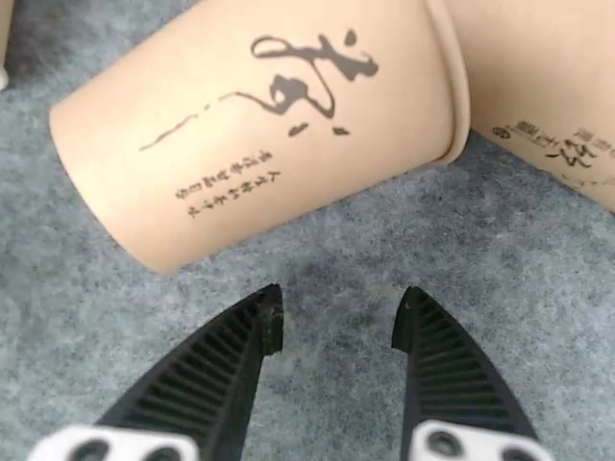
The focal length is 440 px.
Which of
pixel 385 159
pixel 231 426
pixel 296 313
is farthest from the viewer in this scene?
pixel 296 313

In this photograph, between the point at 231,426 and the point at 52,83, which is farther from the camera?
the point at 52,83

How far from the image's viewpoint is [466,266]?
5.96 inches

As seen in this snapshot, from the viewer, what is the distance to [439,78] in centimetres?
9.3

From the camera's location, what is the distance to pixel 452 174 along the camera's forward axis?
158 mm

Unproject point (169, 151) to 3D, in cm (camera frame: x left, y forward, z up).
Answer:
(2.8, 9.3, 1.6)

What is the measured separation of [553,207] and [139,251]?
0.459 ft

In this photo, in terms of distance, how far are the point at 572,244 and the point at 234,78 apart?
13.2 cm

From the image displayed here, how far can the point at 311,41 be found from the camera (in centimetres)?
8.9

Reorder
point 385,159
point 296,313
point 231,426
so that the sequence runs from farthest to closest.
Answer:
1. point 296,313
2. point 385,159
3. point 231,426

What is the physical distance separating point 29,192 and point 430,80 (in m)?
0.135

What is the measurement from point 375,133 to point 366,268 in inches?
2.42

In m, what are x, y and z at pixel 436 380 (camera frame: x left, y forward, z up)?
(-0.028, 0.091, -0.032)

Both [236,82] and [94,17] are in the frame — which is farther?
[94,17]

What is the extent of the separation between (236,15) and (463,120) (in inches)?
2.19

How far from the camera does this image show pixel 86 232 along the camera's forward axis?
14.8cm

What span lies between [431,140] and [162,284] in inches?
3.79

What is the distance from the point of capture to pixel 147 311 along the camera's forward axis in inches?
5.67

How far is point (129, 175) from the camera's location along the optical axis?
3.70 inches

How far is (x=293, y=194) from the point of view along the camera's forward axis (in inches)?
4.16

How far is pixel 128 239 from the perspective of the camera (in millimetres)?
100

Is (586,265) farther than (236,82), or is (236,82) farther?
(586,265)

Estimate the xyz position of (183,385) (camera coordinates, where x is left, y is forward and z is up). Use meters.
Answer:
(0.024, 0.089, -0.033)
